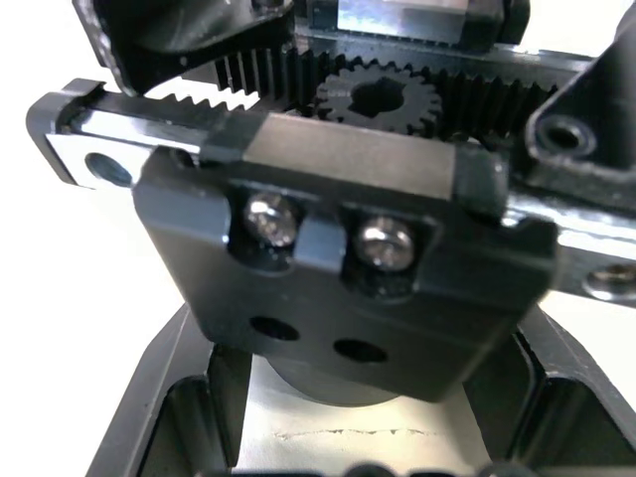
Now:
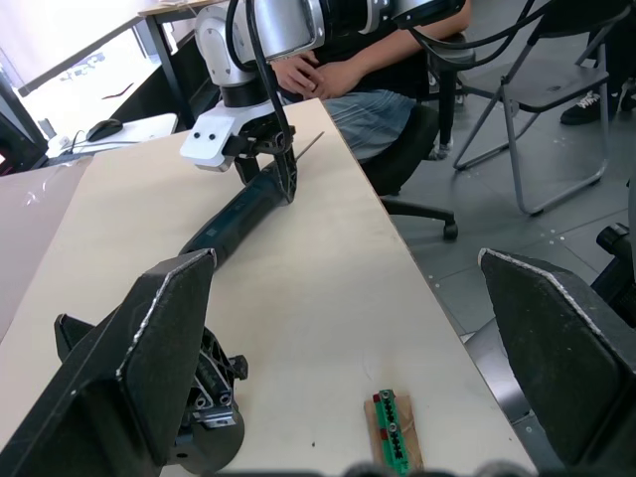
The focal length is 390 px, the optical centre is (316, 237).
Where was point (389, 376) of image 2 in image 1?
out of view
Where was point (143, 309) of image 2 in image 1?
on the gripper
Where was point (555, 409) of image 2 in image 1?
on the gripper
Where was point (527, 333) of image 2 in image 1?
on the gripper
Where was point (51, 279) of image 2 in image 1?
out of view
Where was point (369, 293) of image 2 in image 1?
out of view
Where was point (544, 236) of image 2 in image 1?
out of view
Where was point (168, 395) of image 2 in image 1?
on the gripper
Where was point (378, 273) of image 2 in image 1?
out of view
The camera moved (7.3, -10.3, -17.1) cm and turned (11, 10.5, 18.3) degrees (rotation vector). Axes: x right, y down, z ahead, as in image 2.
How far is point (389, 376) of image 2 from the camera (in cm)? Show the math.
In image 1: out of view, so can't triangulate
Depth ≈ 27.2 cm
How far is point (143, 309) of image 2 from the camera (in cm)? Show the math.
In image 1: it moves with the camera, so can't triangulate
Depth ≈ 6.7 cm
